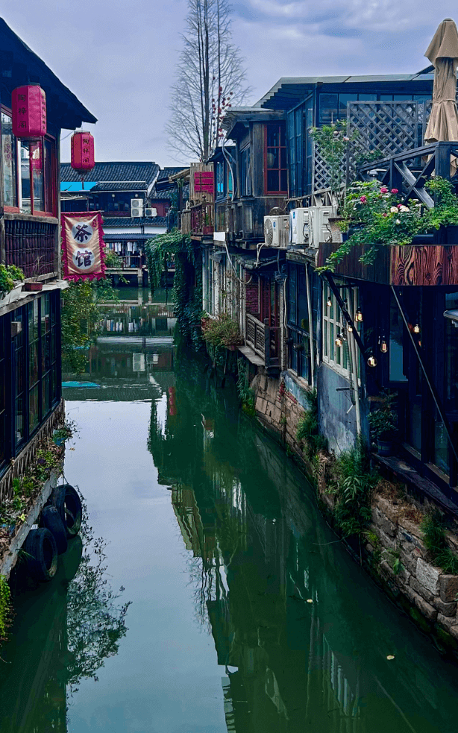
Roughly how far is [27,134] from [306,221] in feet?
17.5

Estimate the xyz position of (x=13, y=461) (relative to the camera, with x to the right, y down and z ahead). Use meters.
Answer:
(-3.37, 1.46, 12.41)

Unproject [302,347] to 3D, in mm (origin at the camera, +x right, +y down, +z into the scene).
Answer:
(1766, -469, 18904)

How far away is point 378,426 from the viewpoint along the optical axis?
1266 cm

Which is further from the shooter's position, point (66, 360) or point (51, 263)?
point (66, 360)

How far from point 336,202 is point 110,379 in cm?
1732

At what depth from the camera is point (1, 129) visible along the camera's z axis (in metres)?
11.8

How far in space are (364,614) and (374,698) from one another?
6.45 ft

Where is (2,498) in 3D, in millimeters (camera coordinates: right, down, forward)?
(-3327, 1919, 11730)

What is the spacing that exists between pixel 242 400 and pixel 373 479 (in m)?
11.5

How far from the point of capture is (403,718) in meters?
9.81

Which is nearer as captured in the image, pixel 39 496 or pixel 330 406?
pixel 39 496

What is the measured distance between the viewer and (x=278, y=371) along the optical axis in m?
21.4

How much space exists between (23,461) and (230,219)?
12.7 metres

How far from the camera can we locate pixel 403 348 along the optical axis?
12.5 meters

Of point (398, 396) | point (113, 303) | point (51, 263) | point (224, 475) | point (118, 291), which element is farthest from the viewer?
point (118, 291)

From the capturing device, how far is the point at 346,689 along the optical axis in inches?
415

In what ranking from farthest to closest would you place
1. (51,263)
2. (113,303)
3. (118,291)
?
(118,291), (113,303), (51,263)

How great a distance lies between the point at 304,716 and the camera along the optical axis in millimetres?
10056

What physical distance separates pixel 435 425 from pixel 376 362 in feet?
6.43

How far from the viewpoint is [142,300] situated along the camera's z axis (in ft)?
181

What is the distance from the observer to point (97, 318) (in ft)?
75.8

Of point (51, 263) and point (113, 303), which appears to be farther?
point (113, 303)
